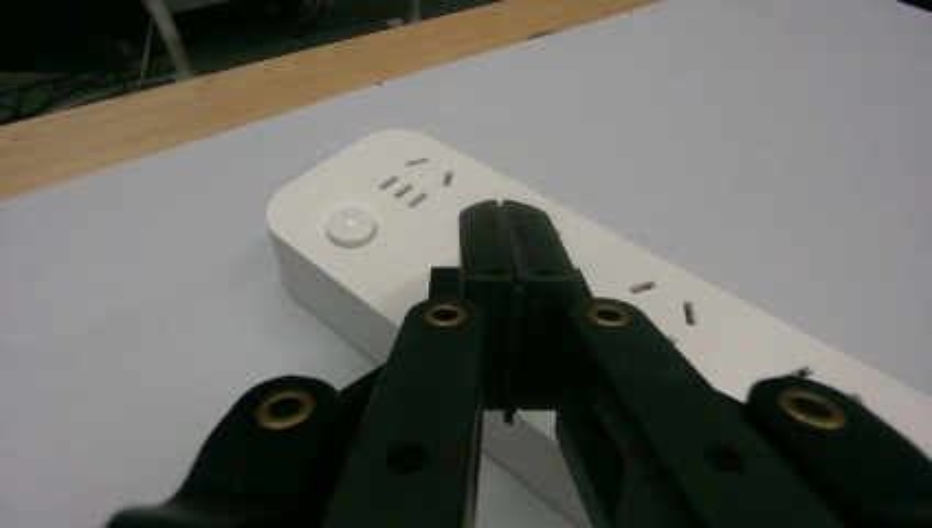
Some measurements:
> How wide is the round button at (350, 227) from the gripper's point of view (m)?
Somewhere near 0.014m.
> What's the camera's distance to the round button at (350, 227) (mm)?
That's 141mm.
